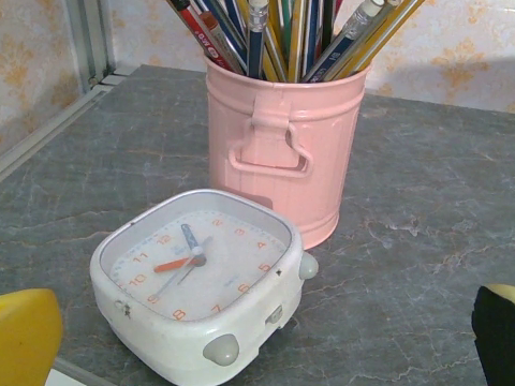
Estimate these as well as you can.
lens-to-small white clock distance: 0.196 m
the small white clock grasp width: 0.093 m
